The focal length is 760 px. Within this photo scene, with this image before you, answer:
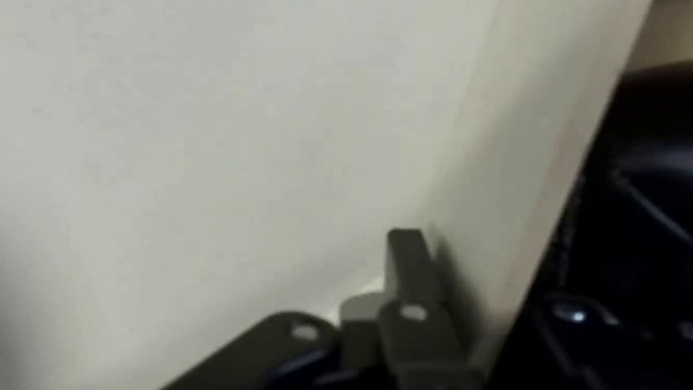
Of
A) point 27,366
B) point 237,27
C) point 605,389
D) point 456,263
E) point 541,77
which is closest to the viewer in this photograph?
point 605,389

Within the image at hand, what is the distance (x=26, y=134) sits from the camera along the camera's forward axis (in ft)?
0.63

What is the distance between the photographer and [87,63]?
0.19m

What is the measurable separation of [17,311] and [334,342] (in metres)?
0.13

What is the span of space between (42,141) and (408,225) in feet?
0.33

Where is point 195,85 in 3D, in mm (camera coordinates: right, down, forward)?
(-39, -28, 192)

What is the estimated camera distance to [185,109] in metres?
0.19

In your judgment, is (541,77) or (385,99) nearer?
(541,77)

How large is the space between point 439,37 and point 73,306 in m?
0.12

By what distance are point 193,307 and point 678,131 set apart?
0.13m

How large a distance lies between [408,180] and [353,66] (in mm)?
35

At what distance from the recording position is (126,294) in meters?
0.21

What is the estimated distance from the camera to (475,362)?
135mm

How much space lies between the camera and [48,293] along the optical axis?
0.683 feet

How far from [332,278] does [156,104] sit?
2.67 inches

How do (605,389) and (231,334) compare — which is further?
(231,334)

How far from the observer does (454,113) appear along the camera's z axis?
7.88 inches

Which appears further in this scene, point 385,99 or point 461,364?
point 385,99

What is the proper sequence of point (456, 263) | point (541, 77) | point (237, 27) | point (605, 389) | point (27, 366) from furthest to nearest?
1. point (27, 366)
2. point (237, 27)
3. point (456, 263)
4. point (541, 77)
5. point (605, 389)

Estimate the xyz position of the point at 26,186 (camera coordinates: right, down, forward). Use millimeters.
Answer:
(-85, -2, 197)

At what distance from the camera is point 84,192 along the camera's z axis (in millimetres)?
199

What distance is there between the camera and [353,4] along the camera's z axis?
189mm

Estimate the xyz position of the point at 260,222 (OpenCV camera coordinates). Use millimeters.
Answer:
(-24, 7, 207)
